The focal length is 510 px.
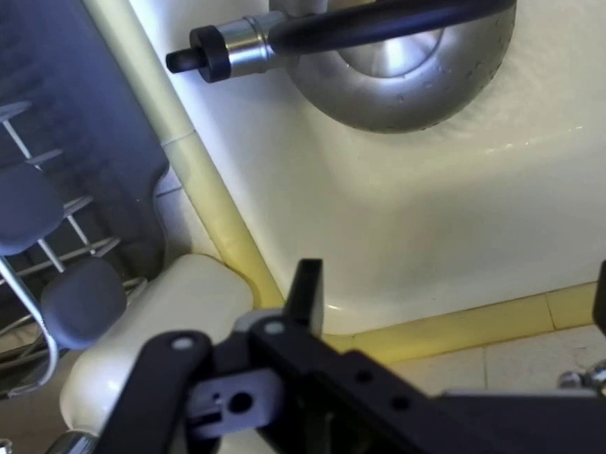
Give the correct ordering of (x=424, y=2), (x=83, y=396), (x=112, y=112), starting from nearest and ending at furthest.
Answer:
1. (x=424, y=2)
2. (x=83, y=396)
3. (x=112, y=112)

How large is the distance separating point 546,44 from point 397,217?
20.2 cm

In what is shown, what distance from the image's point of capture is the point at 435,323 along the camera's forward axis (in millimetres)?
379

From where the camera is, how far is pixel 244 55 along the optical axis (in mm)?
345

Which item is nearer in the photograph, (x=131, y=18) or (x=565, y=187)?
(x=131, y=18)

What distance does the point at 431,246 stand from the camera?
1.412 feet

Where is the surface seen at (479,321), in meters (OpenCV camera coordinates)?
(0.130, 0.070, 0.362)

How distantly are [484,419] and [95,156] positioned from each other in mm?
310

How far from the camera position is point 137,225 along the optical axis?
1.167 ft

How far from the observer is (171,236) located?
1.273 feet

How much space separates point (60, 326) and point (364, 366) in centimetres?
21.2

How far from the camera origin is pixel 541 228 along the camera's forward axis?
15.26 inches

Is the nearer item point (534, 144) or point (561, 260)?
point (561, 260)

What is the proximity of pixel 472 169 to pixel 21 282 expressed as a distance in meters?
0.374

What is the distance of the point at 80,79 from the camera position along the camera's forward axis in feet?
1.073

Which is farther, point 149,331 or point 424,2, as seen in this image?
point 149,331

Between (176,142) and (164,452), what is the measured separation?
302 mm

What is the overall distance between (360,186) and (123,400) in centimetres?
42.7

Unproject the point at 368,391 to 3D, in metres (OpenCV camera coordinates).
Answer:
(0.011, 0.028, 0.086)

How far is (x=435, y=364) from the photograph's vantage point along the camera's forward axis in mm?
364

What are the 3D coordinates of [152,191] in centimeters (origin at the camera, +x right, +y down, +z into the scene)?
(-9.9, -2.3, 35.2)

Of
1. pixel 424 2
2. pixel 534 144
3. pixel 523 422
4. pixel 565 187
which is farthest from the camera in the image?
pixel 534 144

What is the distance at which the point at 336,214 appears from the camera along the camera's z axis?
1.567 ft
